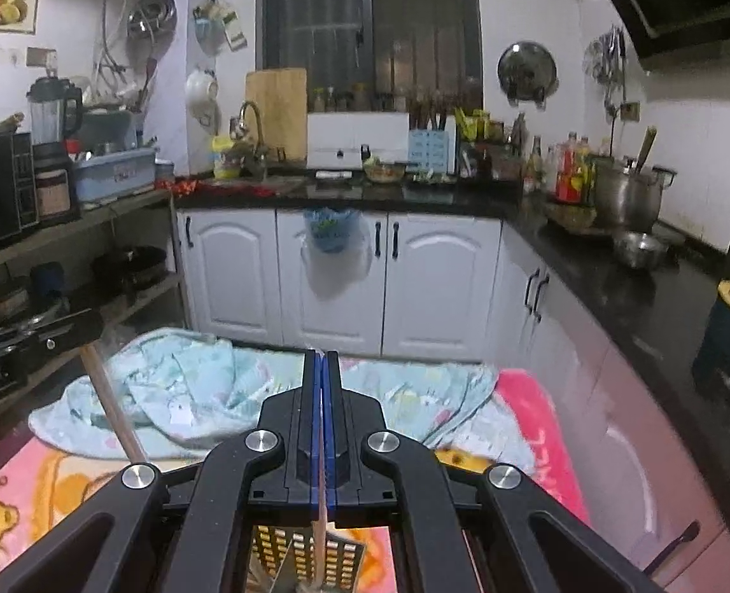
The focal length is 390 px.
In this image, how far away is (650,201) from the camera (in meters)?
0.815

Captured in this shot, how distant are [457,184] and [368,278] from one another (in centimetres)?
62.0

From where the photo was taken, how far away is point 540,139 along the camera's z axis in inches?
61.85

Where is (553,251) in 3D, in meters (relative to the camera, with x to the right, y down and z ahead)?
(0.431, -0.095, 0.812)

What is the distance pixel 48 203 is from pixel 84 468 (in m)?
0.793

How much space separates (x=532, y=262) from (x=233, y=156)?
1438mm

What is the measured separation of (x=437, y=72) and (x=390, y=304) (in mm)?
1170

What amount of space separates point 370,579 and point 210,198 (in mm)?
1391

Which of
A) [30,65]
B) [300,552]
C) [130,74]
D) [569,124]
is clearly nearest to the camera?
[300,552]

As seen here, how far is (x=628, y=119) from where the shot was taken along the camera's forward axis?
1180mm

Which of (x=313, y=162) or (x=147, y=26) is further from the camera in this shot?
(x=313, y=162)

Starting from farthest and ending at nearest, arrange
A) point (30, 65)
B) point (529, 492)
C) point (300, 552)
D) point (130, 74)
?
point (130, 74) > point (30, 65) > point (300, 552) > point (529, 492)

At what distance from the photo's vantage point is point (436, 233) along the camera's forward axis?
4.429 feet

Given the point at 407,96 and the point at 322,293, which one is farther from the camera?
the point at 407,96

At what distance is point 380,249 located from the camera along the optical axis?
4.576 feet

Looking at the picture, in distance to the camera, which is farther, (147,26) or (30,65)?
(147,26)

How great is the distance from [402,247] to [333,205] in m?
0.289

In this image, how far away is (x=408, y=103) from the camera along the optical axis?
5.658 ft

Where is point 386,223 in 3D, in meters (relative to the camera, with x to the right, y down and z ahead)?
(0.076, -0.256, 1.357)

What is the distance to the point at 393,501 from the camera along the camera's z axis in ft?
0.225

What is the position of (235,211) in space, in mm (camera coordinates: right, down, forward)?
(-489, -320, 1398)

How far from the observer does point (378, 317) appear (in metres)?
1.513

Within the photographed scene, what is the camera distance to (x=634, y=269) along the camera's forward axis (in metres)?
0.699
